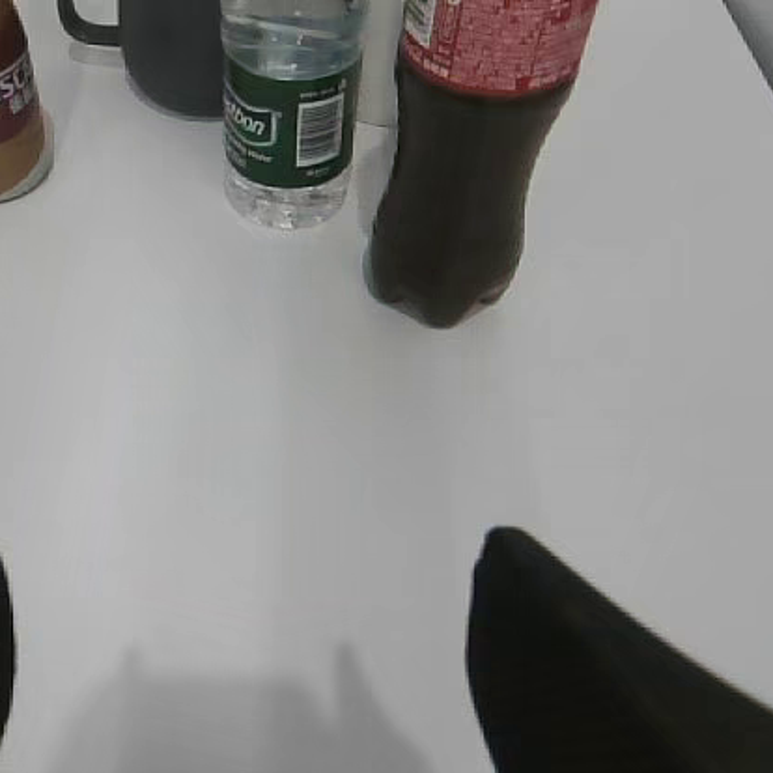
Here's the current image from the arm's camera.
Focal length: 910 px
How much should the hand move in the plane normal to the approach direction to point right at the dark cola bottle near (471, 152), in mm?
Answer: 77 mm right / 27 mm up
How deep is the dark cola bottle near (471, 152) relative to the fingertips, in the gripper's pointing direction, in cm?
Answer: approximately 20.7 cm
